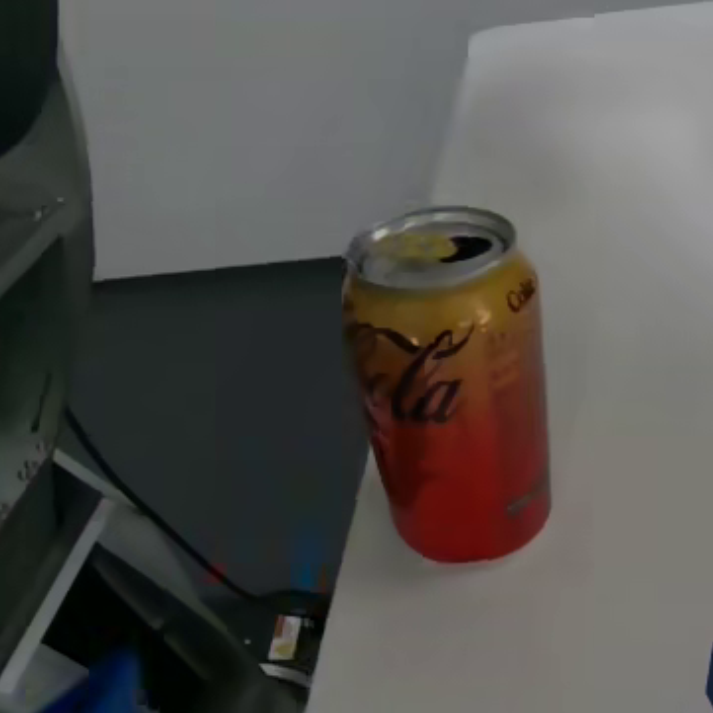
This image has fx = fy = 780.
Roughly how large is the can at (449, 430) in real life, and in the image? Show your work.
Actual size ≈ 13.7 cm
Edge pixels: (435, 207), (458, 562)
Size in the image = √((458 - 435)² + (562 - 207)²) = 356 px
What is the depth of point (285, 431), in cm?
176.7
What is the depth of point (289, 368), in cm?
195.2
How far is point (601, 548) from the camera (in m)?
0.32
